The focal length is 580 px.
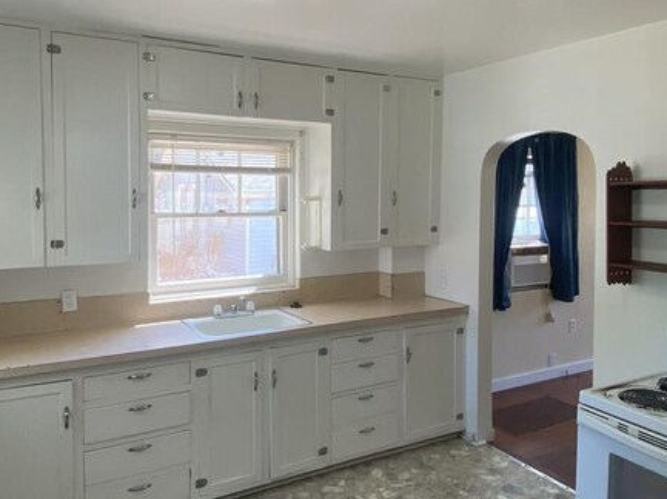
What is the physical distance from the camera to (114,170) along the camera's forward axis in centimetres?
294

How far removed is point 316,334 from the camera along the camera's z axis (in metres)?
3.28

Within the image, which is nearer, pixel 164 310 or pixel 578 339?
pixel 164 310

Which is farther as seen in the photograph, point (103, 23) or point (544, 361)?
point (544, 361)

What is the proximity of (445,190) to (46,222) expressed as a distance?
238 centimetres

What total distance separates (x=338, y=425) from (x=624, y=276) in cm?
175

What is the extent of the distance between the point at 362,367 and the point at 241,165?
1455mm

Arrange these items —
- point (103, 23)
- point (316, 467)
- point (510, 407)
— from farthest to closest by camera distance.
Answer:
1. point (510, 407)
2. point (316, 467)
3. point (103, 23)

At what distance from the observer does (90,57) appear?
2.83m

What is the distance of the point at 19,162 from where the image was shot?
2.74 m

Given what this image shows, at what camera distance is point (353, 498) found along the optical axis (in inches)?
123

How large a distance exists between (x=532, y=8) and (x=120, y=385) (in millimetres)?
2490

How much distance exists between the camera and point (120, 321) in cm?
333

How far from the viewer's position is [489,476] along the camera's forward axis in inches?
131

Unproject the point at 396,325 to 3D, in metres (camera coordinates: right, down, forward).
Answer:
(0.39, 0.46, 3.54)

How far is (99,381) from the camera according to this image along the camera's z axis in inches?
108

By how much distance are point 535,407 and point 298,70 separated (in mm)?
2980

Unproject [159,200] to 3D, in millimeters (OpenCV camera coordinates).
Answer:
(-1014, -288, 3451)

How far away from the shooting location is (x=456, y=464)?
11.4ft

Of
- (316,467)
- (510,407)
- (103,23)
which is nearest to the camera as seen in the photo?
(103,23)

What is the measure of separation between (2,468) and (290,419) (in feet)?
4.37

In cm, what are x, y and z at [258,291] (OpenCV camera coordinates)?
(-48, 26, 376)

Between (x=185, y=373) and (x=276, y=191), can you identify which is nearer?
(x=185, y=373)
